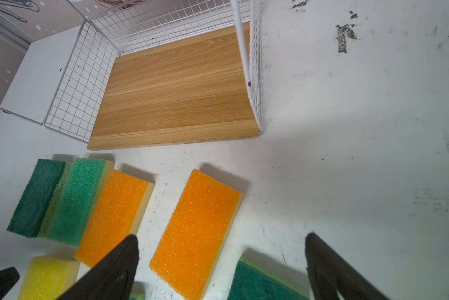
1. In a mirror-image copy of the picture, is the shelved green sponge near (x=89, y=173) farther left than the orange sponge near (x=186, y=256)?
no
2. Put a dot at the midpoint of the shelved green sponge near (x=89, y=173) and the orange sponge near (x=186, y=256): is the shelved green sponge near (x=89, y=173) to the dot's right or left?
left
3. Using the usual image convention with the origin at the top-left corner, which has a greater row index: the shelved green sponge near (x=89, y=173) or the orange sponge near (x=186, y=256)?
the orange sponge
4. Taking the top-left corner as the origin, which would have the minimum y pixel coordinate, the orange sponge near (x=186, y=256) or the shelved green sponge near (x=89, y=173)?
the shelved green sponge
